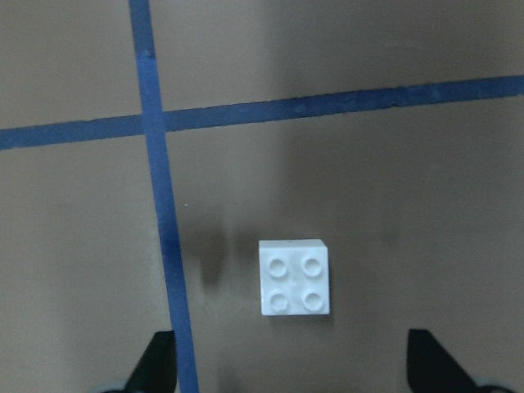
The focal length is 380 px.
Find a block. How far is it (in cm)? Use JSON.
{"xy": [293, 265], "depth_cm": 17.8}
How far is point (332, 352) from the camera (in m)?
0.200
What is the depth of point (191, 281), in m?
0.197
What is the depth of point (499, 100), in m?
0.188
